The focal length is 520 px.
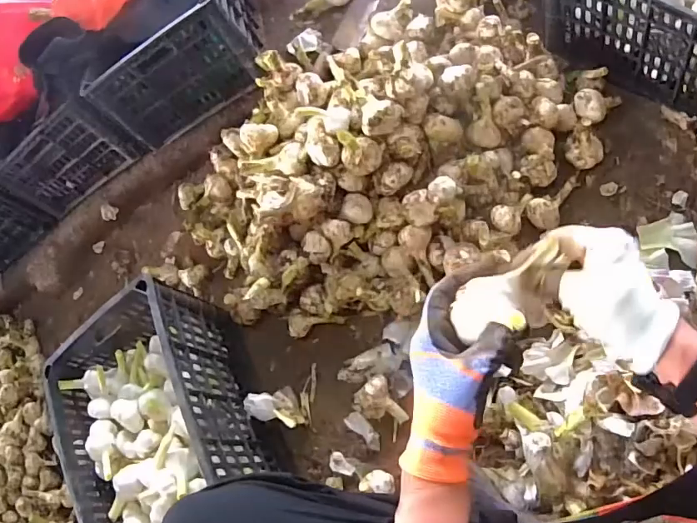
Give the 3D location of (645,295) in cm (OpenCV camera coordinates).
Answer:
(20.8, 2.1, 31.8)

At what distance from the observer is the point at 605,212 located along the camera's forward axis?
705 millimetres

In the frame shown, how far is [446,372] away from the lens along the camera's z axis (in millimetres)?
358

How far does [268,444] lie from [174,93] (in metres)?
0.617

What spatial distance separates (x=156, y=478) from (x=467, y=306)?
497mm

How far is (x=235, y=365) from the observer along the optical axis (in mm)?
822

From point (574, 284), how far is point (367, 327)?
471mm

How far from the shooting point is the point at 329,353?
791mm

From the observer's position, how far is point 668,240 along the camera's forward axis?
2.149 ft

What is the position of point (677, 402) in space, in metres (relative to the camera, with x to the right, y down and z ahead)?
(0.237, 0.101, 0.307)

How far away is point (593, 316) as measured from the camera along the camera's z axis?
328mm

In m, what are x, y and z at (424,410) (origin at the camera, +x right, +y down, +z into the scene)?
(0.055, 0.111, 0.367)

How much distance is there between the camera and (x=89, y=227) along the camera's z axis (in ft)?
3.400

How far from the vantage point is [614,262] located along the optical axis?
1.071 ft

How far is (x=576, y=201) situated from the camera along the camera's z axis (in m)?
0.717
